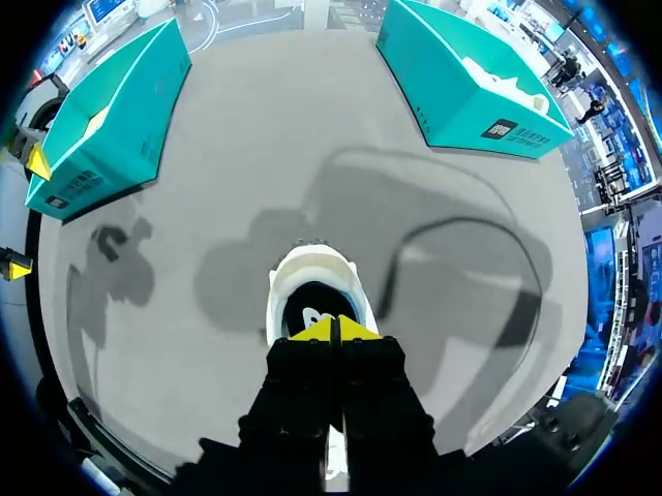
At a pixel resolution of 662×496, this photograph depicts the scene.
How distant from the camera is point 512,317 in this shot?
0.261 metres

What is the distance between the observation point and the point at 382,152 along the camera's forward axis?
0.912ft

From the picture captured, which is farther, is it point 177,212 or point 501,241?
point 501,241

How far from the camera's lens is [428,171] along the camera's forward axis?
0.925 feet

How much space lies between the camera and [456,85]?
0.611ft

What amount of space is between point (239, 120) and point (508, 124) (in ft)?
1.315

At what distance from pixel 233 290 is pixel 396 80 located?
1.392 ft

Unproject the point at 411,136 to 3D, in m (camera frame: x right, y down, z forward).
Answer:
(0.112, -0.152, 0.290)

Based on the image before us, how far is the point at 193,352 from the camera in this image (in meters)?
0.202

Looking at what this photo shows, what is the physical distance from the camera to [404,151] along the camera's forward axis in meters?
0.283

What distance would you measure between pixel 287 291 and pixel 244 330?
0.127 meters

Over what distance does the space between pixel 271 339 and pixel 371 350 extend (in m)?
0.097

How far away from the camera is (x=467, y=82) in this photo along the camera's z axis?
168 millimetres

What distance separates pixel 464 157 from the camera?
29.8 centimetres

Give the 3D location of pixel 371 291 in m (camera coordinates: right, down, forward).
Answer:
(0.041, 0.061, 0.243)

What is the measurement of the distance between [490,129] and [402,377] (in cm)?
34.5

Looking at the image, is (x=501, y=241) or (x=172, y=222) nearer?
(x=172, y=222)

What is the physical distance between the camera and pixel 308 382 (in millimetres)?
64

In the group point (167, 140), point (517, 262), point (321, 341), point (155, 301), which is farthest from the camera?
point (517, 262)

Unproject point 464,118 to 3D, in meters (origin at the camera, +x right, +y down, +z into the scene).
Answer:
(0.167, -0.155, 0.216)

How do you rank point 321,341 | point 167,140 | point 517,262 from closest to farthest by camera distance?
point 321,341, point 167,140, point 517,262

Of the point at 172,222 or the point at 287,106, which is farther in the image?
the point at 287,106

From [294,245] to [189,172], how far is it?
0.598 feet
